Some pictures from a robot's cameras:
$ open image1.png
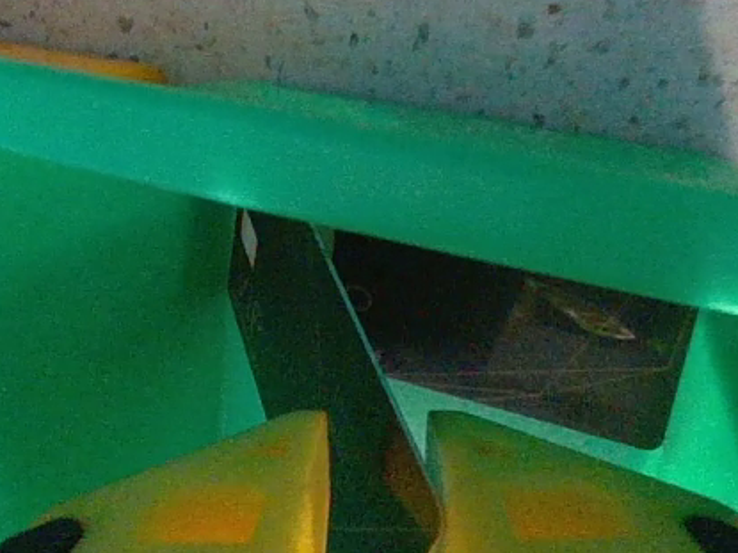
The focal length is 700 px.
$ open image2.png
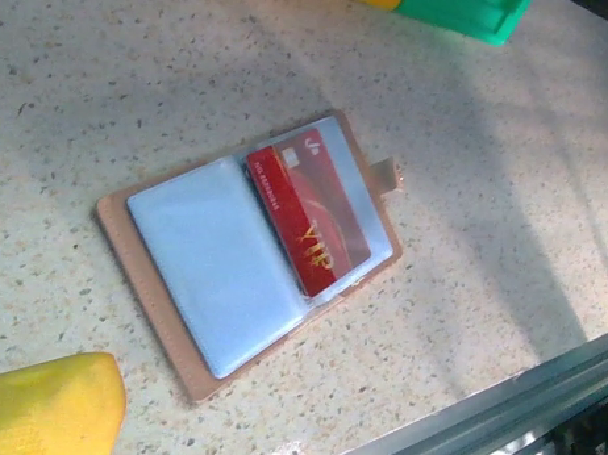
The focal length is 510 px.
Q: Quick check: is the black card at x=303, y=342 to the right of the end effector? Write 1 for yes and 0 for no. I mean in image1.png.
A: 0
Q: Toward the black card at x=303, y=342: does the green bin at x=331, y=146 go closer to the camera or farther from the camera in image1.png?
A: farther
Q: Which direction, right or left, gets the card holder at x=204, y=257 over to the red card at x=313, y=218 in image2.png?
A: right
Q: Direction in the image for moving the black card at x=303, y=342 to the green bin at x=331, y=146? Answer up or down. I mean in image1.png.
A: up
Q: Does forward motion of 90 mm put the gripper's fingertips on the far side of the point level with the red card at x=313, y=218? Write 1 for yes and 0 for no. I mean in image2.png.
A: 0
